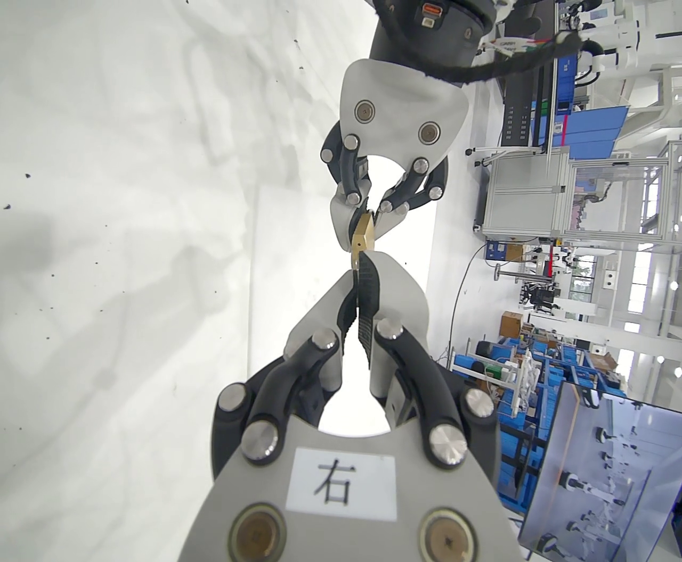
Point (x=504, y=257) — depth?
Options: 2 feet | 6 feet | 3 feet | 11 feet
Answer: 11 feet
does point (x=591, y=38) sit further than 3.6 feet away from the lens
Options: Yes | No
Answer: Yes
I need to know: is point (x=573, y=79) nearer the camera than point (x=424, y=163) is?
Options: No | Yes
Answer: No
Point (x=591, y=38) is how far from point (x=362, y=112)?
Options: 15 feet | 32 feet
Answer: 15 feet
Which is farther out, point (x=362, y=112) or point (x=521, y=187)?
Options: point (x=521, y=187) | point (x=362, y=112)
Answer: point (x=521, y=187)
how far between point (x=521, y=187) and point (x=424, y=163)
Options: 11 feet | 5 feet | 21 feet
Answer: 11 feet
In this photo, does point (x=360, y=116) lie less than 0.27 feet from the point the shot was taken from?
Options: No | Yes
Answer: No
